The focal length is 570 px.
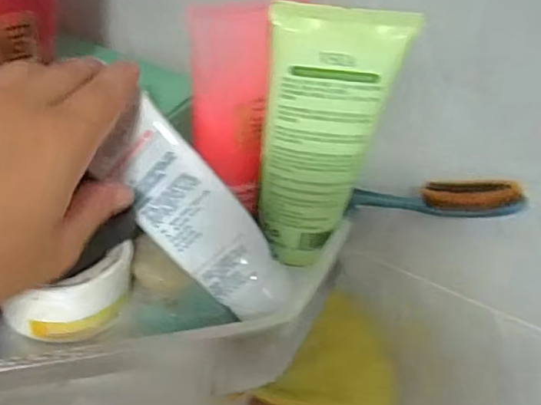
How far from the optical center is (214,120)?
0.923ft

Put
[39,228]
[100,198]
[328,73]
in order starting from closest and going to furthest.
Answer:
[39,228] → [100,198] → [328,73]

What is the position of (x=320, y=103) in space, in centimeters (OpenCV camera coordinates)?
(2.0, -4.3, 25.9)

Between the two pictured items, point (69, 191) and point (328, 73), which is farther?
point (328, 73)

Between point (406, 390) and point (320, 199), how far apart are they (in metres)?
0.172

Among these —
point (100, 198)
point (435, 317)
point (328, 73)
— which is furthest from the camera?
point (435, 317)

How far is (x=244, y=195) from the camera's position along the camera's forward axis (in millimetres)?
301

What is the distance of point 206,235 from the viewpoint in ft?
0.914

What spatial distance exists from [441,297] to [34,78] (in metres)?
0.256

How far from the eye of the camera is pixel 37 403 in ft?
0.805

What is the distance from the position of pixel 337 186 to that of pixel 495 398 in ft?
0.620

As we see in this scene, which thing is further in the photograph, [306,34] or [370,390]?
[370,390]

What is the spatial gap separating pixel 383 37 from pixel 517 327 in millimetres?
187

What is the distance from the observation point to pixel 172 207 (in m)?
0.281

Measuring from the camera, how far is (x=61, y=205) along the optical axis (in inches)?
7.55

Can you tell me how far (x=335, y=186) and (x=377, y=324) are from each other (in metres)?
0.126

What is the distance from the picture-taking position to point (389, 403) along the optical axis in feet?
1.276

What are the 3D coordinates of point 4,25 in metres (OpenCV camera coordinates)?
(-0.115, -0.076, 0.240)

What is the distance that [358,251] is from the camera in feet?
1.168

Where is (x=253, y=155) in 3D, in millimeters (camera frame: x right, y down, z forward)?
(-10, -23, 292)

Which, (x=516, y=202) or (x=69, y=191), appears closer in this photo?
(x=69, y=191)

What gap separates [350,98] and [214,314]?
12.4 centimetres

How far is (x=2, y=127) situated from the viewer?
7.36 inches
